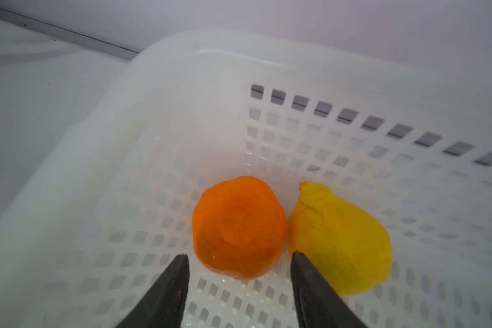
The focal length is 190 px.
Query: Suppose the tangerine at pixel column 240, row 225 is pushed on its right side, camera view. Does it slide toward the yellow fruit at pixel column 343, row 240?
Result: no
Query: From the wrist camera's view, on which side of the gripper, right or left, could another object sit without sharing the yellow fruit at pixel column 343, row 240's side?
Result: left
